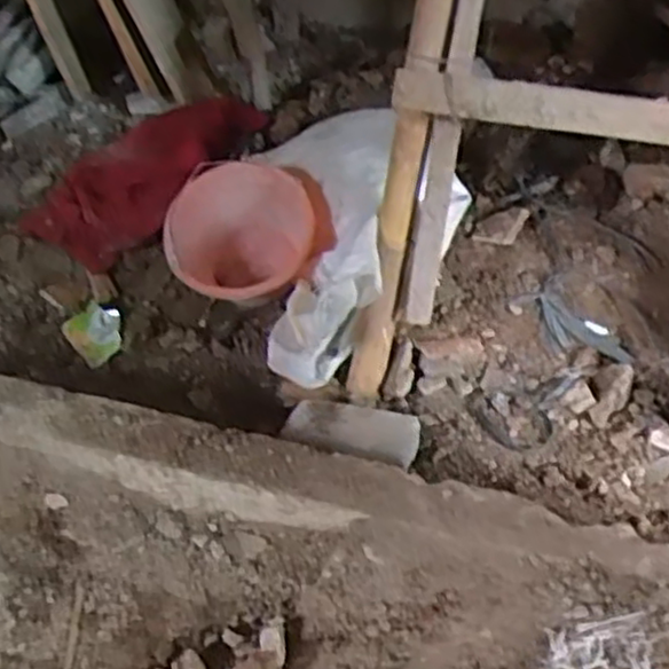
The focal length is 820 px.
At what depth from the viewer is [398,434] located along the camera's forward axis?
1.118m

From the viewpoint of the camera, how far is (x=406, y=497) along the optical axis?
97.0 cm

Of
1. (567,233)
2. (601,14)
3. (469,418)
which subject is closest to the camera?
(469,418)

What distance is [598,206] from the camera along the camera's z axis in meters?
1.383

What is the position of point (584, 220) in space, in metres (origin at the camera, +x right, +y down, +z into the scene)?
(0.423, -0.193, 1.372)

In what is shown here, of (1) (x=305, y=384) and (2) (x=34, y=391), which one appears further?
(1) (x=305, y=384)

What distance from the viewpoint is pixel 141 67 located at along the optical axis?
5.307 ft

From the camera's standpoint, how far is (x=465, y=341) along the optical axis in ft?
4.283

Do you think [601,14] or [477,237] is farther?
[601,14]

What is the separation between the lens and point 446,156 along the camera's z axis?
3.687ft

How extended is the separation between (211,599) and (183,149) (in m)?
0.787

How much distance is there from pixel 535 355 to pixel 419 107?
44.2cm

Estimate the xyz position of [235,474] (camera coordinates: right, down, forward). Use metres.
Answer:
(-0.122, 0.173, 1.010)

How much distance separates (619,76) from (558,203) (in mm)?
343

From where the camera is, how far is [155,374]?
132.8 centimetres

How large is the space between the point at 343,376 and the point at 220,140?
540 millimetres

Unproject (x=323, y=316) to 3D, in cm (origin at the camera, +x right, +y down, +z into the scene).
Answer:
(-1.4, -2.3, 108.2)

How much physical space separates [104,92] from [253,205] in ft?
1.932

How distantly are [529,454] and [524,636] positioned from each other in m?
0.315

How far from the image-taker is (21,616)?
0.953 metres

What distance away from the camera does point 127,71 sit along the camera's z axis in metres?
1.716

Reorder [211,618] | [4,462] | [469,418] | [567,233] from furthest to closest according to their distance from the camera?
[567,233]
[469,418]
[4,462]
[211,618]

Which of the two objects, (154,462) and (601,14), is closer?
(154,462)
